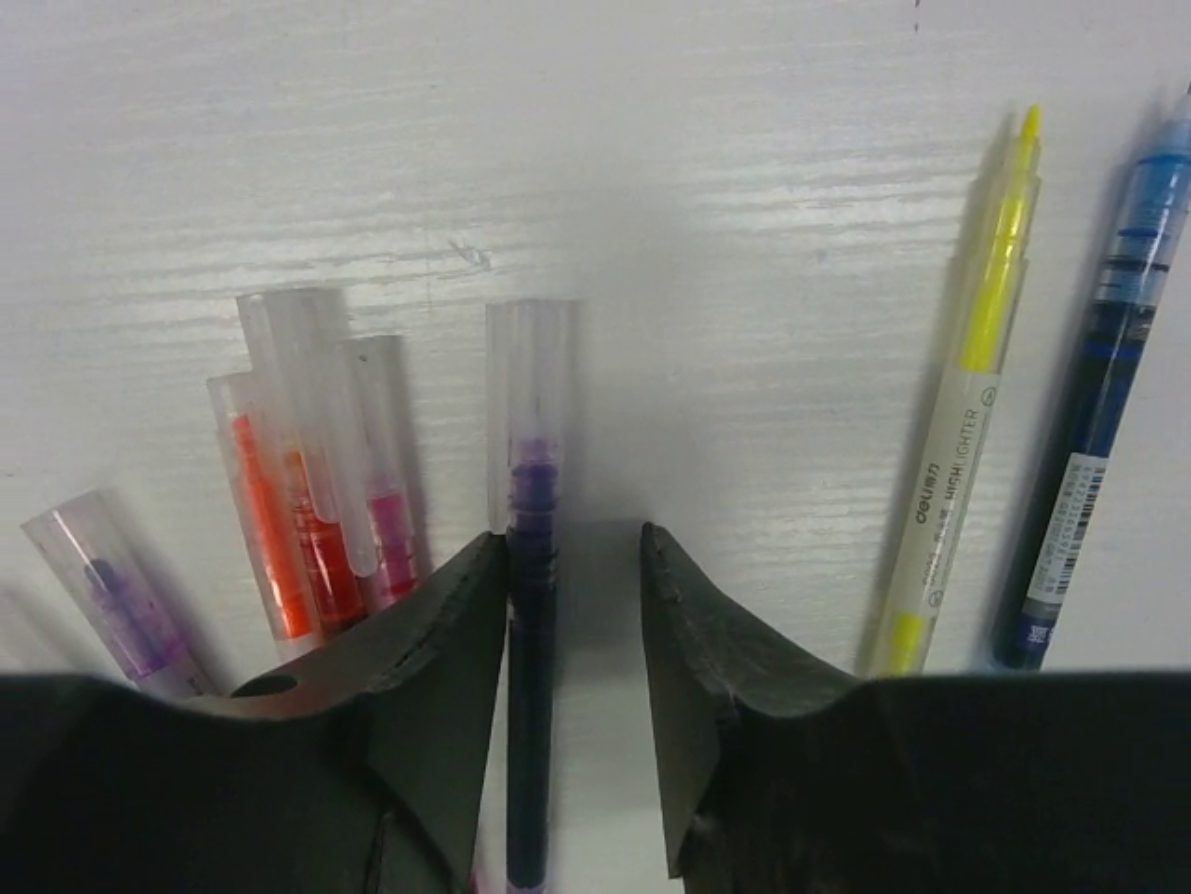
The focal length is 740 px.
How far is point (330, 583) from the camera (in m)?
0.147
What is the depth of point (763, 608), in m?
0.153
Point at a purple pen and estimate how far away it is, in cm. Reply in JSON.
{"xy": [80, 541], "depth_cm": 15.0}
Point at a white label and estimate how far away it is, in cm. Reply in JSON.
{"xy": [1085, 470], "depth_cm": 13.7}
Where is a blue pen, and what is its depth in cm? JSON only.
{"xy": [1136, 265], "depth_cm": 13.0}
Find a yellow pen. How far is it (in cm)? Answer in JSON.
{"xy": [970, 382], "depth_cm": 13.6}
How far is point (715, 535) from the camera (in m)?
0.149
